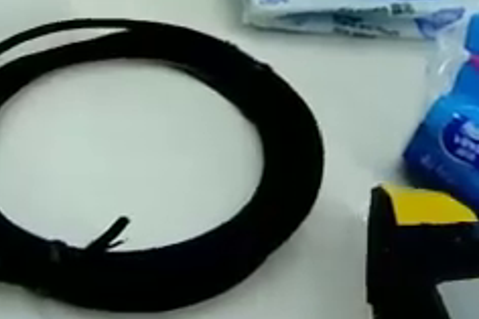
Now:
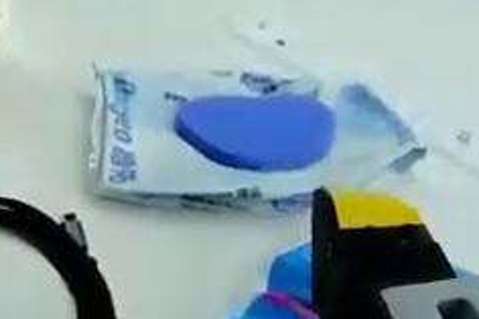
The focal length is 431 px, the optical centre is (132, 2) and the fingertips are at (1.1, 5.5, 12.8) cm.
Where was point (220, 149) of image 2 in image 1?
out of view
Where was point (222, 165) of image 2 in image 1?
out of view
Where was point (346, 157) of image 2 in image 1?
out of view
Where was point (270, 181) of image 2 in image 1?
[413, 2]
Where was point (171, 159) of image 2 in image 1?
out of view
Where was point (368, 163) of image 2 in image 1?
out of view
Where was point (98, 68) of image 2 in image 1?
out of view
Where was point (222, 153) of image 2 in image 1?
out of view
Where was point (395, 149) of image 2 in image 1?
out of view
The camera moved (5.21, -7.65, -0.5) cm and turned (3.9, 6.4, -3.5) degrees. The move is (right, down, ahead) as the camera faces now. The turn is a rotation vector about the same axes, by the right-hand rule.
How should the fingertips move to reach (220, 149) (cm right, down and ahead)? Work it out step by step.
In image 1: out of view, so can't triangulate
Depth ≈ 23.5 cm
Right of the camera ≈ 5.0 cm
Down from the camera ≈ 8.5 cm
Offset = (right, down, depth) - fingertips = (5.0, 8.5, 23.5) - (1.1, 5.5, 12.8) = (3.9, 3.0, 10.7) cm
Between the fingers? no
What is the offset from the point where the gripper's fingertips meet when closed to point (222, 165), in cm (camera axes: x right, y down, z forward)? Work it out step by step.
In image 1: out of view, so can't triangulate
Depth ≈ 23.0 cm
Right of the camera ≈ 5.1 cm
Down from the camera ≈ 9.3 cm
Offset = (right, down, depth) - fingertips = (5.1, 9.3, 23.0) - (1.1, 5.5, 12.8) = (4.0, 3.8, 10.2) cm
Between the fingers? no
